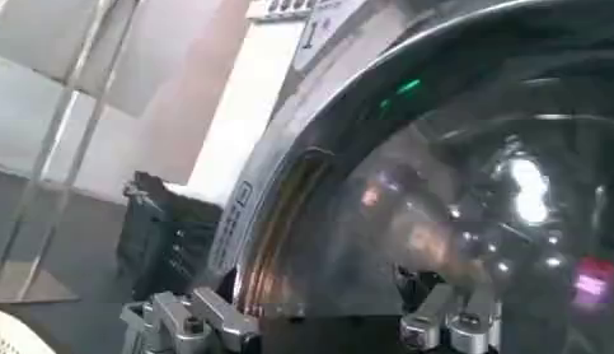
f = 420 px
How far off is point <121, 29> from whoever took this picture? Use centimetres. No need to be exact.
Roughly 147 centimetres.
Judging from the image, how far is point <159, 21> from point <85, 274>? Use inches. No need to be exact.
My estimate is 39 inches.
